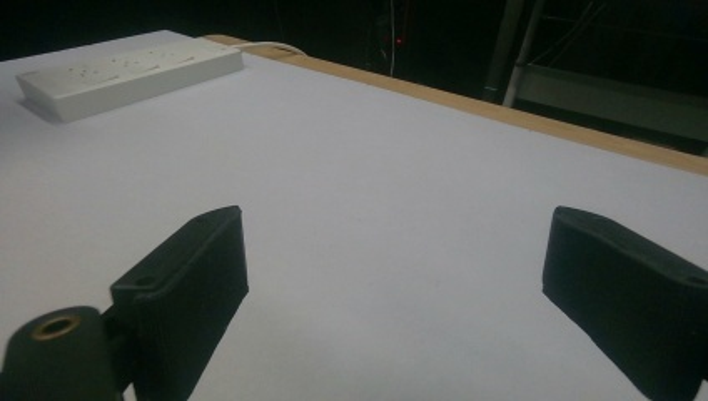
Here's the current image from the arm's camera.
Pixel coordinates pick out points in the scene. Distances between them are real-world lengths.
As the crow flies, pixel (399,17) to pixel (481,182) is 1877 mm.
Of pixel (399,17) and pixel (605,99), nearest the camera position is pixel (605,99).
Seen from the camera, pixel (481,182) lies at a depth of 298 mm.
